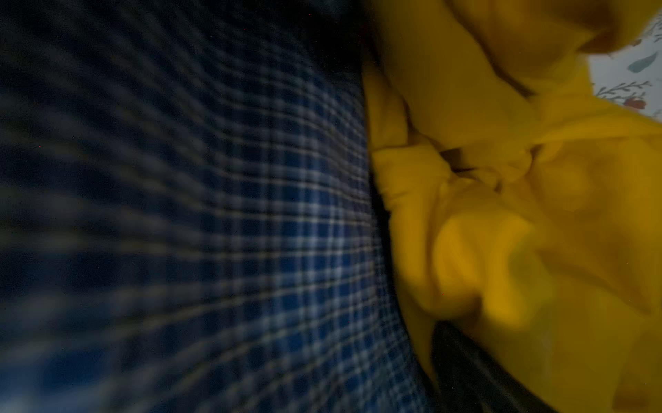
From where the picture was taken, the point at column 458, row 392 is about 8.2 cm away.
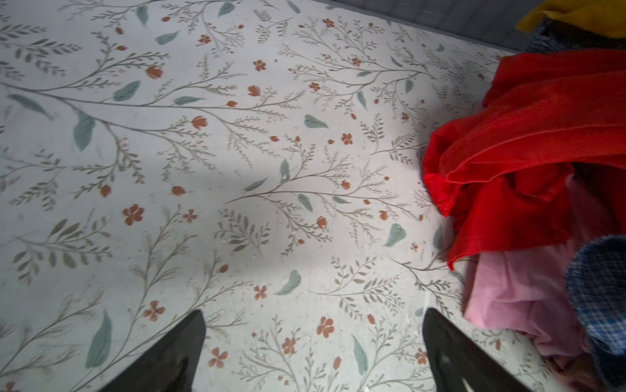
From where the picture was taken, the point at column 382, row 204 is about 26.5 cm away.
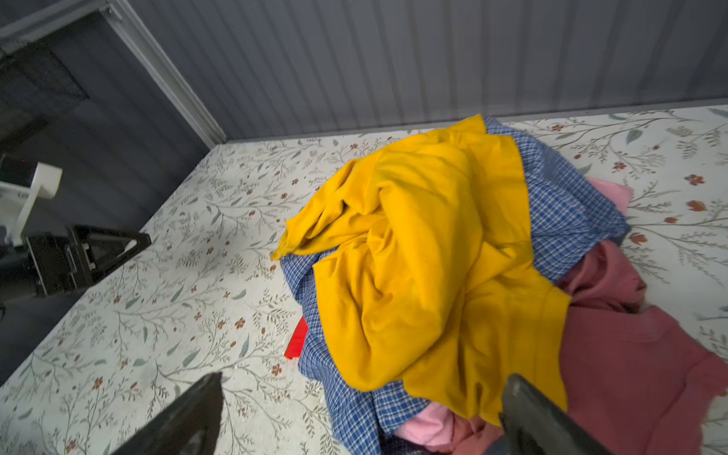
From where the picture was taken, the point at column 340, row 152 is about 61.6 cm away.
